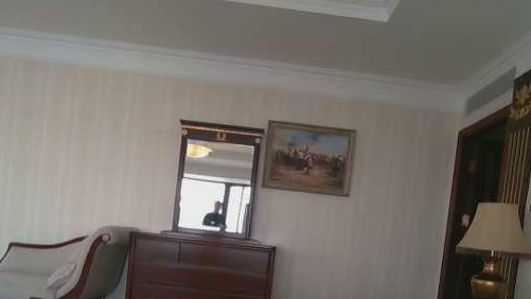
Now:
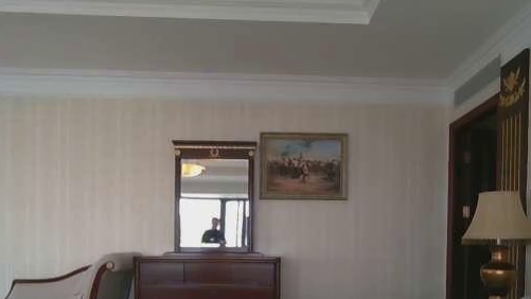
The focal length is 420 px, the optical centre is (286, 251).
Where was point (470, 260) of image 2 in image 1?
[463, 268]
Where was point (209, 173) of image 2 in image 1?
[215, 156]
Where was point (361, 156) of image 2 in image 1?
[367, 154]
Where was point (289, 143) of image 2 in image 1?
[297, 134]
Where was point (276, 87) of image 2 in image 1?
[289, 76]
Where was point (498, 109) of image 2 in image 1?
[508, 121]
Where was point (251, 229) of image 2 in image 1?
[250, 216]
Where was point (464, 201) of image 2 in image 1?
[465, 210]
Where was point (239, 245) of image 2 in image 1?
[238, 231]
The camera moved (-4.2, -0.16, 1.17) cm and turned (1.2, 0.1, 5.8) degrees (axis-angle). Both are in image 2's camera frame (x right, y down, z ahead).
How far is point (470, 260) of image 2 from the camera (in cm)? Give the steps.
Same point in image 1: (463, 268)
Lens distortion: small
Corrected for the turn = (463, 268) rotated by (-1.2, -0.1, -5.8) degrees = (464, 259)
Disparity in x = 464 − 470 = -6 px, too small to triangulate
Depth ≈ 349.6 cm
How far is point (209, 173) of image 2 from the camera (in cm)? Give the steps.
Same point in image 1: (215, 156)
Lens distortion: small
Corrected for the turn = (215, 156) rotated by (-1.2, -0.1, -5.8) degrees = (206, 173)
Disparity in x = 206 − 209 = -3 px, too small to triangulate
Depth ≈ 356.2 cm
